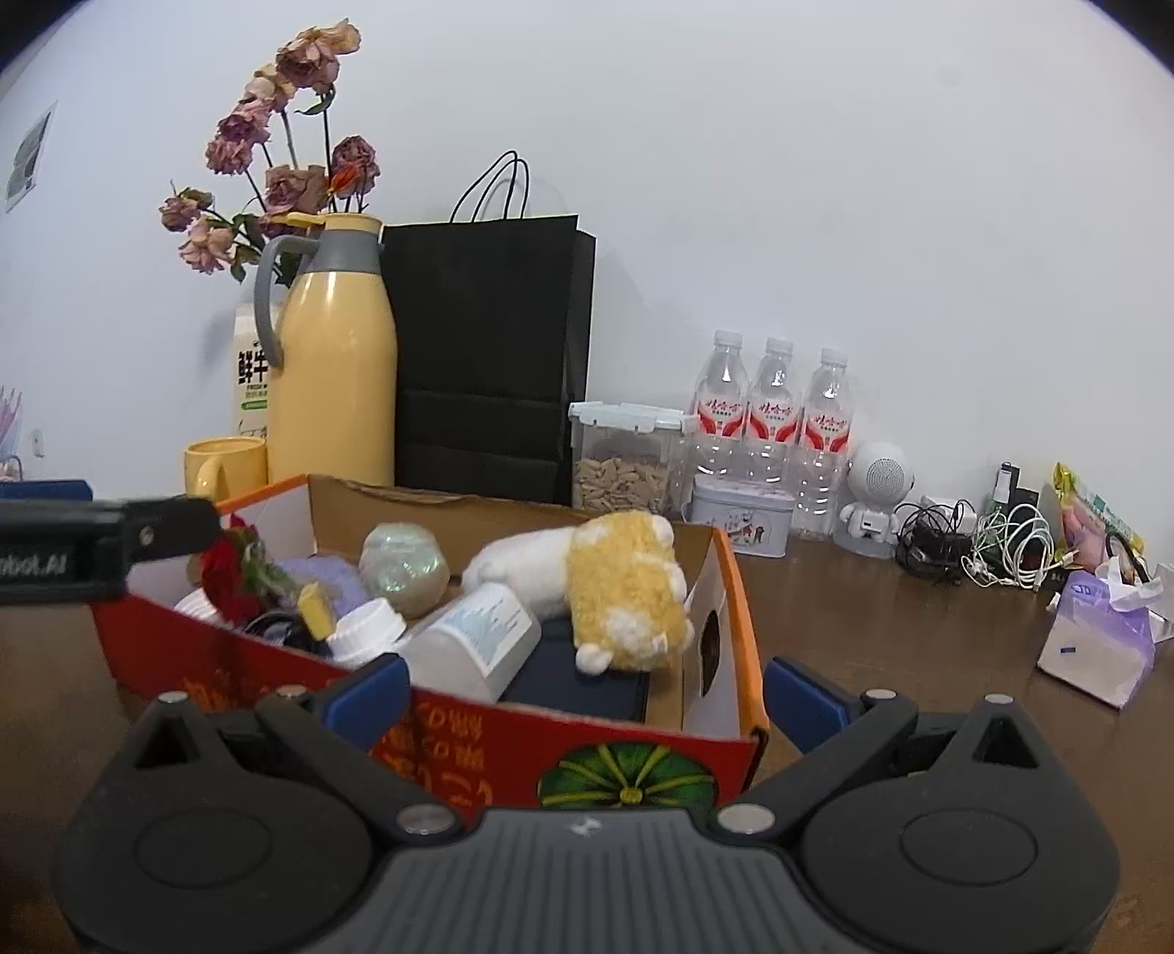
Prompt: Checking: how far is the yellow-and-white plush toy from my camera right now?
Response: 9.5 inches

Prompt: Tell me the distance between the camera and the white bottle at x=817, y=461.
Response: 22.5 inches

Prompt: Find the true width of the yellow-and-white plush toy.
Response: 2.2 inches

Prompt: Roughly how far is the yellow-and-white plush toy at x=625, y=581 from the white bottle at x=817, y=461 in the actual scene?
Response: 16.5 inches

